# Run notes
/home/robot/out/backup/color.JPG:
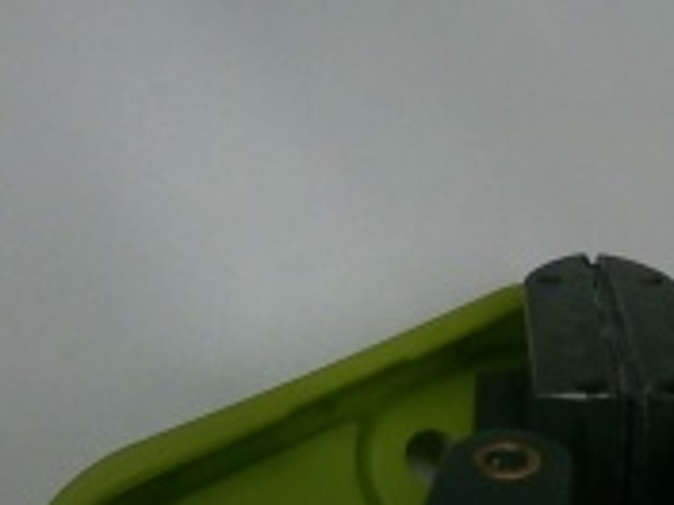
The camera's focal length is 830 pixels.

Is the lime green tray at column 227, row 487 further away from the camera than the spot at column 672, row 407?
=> Yes
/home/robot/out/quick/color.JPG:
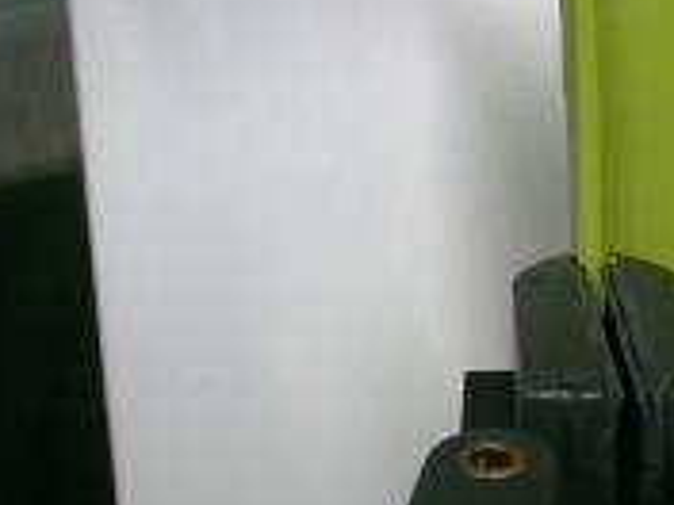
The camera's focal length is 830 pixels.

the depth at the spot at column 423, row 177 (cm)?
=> Close to 18.2 centimetres.
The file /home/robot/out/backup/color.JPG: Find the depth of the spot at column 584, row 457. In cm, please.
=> Looks like 7.4 centimetres.
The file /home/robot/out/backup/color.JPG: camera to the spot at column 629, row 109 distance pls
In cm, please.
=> It's roughly 13.2 centimetres from the lens.
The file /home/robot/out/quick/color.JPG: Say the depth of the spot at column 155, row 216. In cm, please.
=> Estimated at 18.3 centimetres.
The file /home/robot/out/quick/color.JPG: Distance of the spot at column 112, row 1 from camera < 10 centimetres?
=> No
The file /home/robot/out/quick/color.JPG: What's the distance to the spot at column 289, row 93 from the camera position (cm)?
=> Close to 20.1 centimetres.
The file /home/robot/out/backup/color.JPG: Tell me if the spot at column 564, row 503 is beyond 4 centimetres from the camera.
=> Yes
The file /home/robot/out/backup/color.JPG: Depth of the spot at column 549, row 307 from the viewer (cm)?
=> Estimated at 8.9 centimetres.
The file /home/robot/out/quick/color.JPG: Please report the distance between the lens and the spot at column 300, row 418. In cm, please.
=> It's about 15.2 centimetres away.
